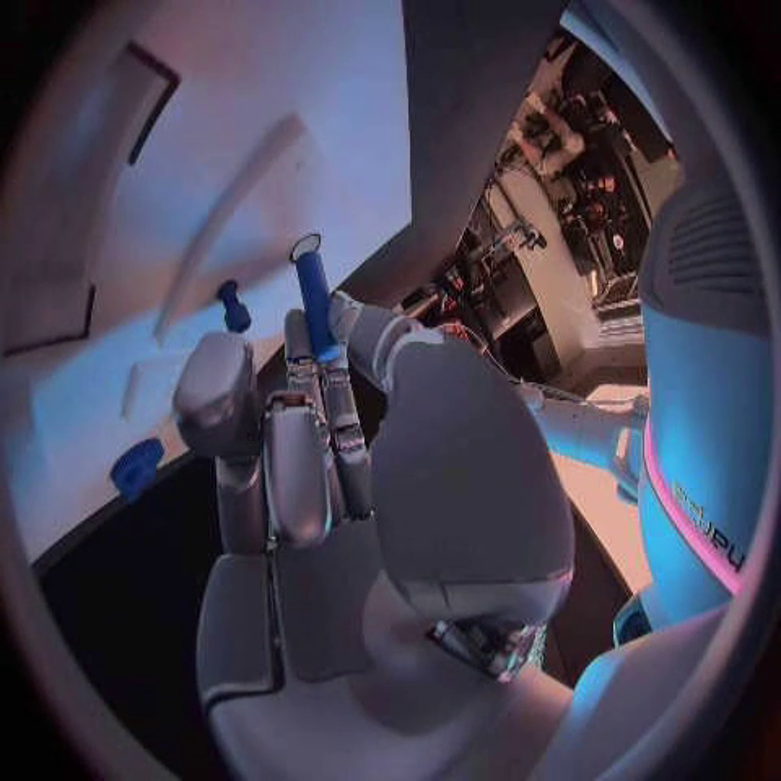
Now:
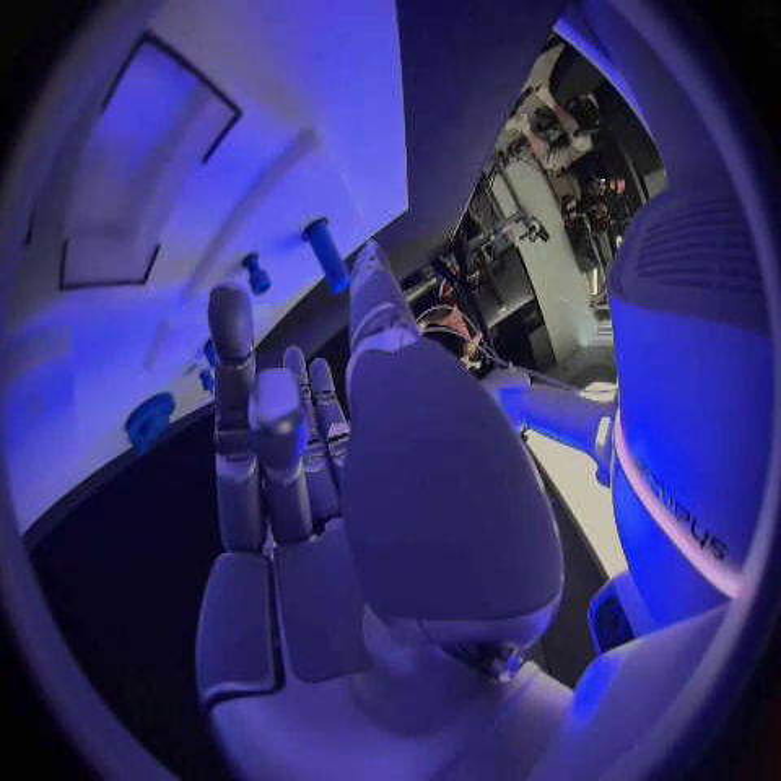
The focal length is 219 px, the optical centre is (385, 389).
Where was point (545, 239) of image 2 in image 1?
[544, 246]
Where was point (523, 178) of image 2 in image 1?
[518, 186]
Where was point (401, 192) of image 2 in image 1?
[403, 205]
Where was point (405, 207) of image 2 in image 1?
[408, 221]
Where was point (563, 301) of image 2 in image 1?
[565, 306]
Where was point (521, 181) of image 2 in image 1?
[516, 189]
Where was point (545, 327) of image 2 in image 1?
[548, 334]
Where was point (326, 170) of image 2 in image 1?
[315, 172]
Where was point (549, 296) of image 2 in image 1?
[550, 302]
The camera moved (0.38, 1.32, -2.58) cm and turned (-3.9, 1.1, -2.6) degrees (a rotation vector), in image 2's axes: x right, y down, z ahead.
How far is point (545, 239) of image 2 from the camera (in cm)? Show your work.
Same point in image 1: (544, 246)
Lens distortion: too large to triangulate
Depth ≈ 199.3 cm
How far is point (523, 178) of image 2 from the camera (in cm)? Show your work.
Same point in image 1: (518, 186)
Lens distortion: too large to triangulate
Depth ≈ 181.8 cm
